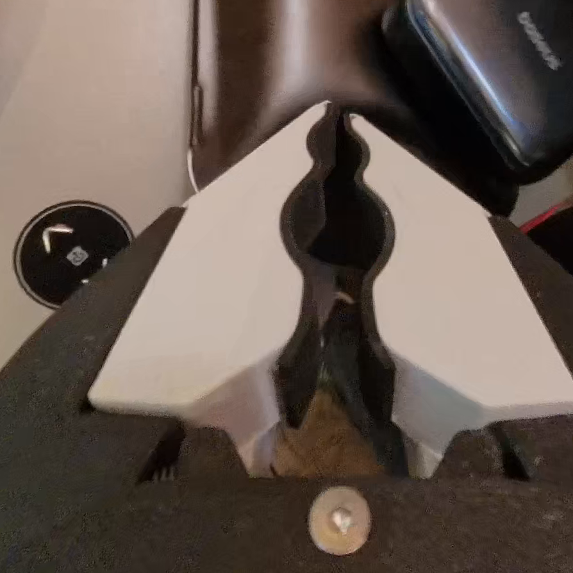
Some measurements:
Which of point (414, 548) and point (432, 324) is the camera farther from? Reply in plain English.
Probably point (432, 324).
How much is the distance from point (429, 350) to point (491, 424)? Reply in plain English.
It's about 0.5 in.
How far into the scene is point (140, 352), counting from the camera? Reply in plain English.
Roughly 3.1 in.
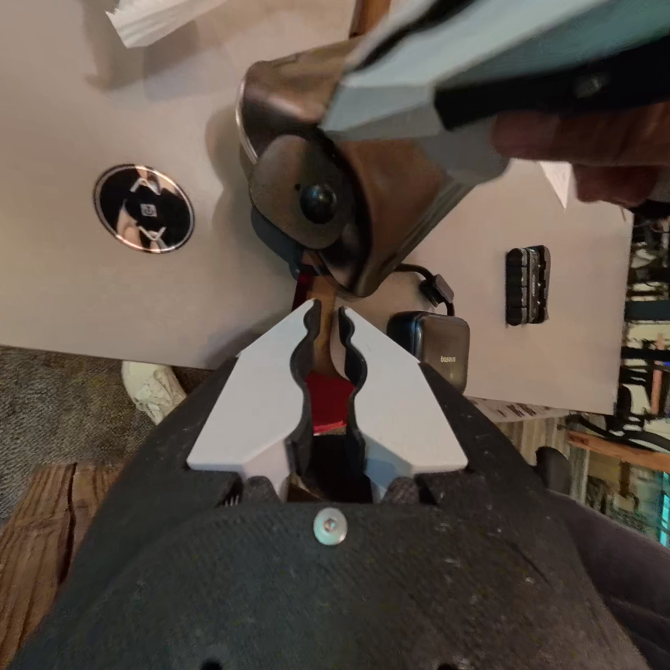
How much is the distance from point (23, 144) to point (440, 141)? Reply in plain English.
It's about 5.7 in.
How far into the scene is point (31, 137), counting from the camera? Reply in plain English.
Roughly 3.8 in.
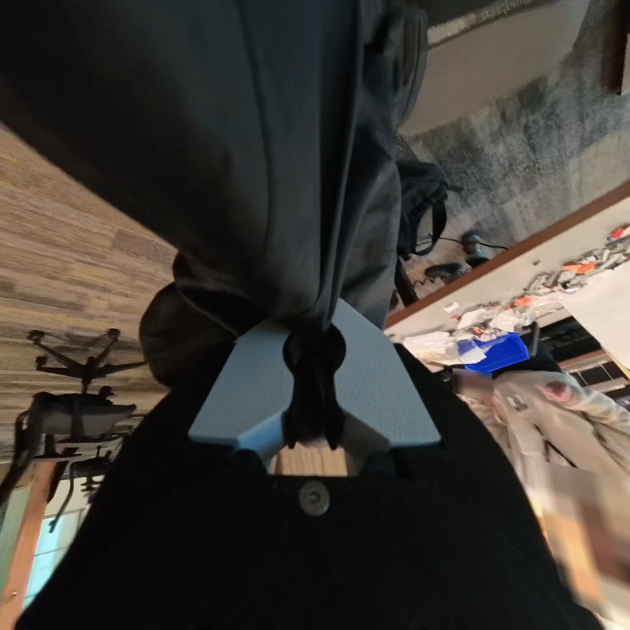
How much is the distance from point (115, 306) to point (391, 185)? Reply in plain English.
It's about 73.8 in.
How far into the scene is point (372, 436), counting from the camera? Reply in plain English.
Roughly 2.6 in.
